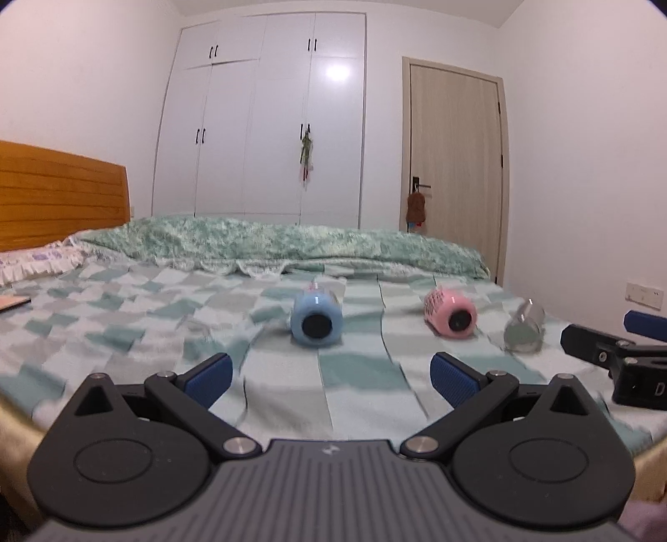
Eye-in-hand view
camera depth of the pink cup seen at column 450, row 313: 51 cm
camera range to the steel cup seen at column 523, row 328: 42 cm
camera distance pixel column 223, row 227 minus pixel column 586, row 406: 120 cm
depth margin the folded green quilt seen at column 292, row 246 over the blue cup seen at column 316, row 319: 66 cm
camera range to pixel column 204, row 457: 5 cm
viewer distance to pixel column 333, row 212: 224 cm
Euclidean the pink cup seen at column 450, row 313–the folded green quilt seen at column 292, row 246: 72 cm
pixel column 499, row 134 depth value: 210 cm
